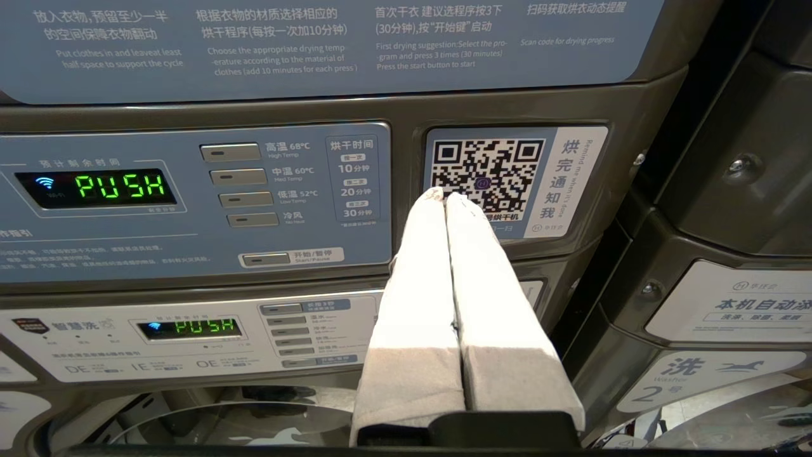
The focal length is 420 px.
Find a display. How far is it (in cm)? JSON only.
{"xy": [120, 185], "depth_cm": 20.7}
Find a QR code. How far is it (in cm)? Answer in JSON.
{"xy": [488, 172], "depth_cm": 23.3}
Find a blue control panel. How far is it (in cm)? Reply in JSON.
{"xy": [190, 196], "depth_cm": 21.6}
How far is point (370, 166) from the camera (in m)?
0.216
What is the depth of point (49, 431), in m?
0.449
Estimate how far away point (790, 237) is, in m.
0.287
